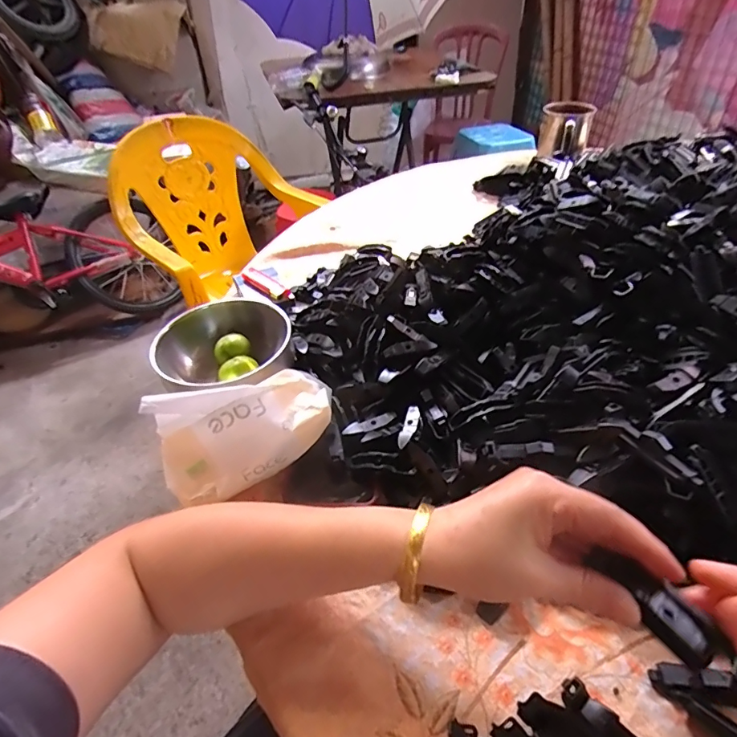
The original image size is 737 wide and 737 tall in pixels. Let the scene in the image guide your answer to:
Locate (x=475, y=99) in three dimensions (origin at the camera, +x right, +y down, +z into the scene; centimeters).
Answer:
(53.3, -133.4, 226.8)

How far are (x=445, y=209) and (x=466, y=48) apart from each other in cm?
191.0

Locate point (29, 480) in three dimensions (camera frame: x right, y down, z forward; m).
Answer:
(-0.949, 0.313, 1.276)

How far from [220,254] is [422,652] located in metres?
1.361

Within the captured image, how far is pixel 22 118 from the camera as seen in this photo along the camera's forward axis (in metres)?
1.468

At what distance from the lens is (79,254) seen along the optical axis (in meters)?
1.573

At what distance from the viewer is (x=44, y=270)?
4.979ft

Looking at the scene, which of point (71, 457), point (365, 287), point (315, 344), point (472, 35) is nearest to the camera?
point (315, 344)

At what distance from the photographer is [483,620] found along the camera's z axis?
306 millimetres

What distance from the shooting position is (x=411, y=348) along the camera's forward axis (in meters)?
0.425

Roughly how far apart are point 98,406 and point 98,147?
966 millimetres

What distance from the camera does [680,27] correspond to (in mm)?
1904

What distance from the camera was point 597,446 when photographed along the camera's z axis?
33.7 centimetres

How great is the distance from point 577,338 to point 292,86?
173.1 cm

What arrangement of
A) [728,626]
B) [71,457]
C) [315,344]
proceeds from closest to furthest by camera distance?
[728,626] < [315,344] < [71,457]

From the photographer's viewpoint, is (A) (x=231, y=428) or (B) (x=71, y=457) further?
(B) (x=71, y=457)

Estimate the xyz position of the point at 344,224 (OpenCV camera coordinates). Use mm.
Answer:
(-41, -241, 763)

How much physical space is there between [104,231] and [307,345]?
1.588m

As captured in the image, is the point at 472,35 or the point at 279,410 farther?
the point at 472,35

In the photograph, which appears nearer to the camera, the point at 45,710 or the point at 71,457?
the point at 45,710

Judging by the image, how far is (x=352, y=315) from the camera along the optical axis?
472mm

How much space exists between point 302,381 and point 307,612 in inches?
6.75

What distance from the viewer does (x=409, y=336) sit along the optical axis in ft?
1.418
